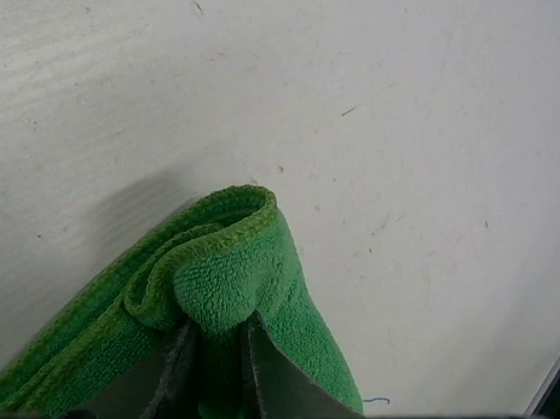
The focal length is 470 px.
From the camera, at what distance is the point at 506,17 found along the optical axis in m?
0.31

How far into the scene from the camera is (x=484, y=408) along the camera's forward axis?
1.039ft

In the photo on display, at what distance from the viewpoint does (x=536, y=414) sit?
1.216ft

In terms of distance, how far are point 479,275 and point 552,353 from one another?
0.483 feet

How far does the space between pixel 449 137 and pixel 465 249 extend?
6.9 cm

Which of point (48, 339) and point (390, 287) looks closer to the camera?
point (48, 339)

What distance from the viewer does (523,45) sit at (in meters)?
0.33

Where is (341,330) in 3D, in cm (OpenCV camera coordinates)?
(2.9, 5.7, 21.9)

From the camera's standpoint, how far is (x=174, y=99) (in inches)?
6.32

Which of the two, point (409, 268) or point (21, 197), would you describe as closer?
point (21, 197)

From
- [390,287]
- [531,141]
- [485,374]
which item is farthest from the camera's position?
[531,141]

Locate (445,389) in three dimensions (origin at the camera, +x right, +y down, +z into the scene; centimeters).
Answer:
(10.0, 10.8, 28.3)

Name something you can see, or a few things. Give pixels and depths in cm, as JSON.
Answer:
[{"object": "green towel", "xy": [224, 272], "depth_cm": 13.0}]

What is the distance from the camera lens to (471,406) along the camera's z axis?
30.4cm

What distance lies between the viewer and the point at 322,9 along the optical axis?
0.20 m

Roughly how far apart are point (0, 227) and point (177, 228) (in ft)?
0.17

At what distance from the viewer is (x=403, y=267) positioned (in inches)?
9.79

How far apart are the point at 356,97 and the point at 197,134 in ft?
0.28
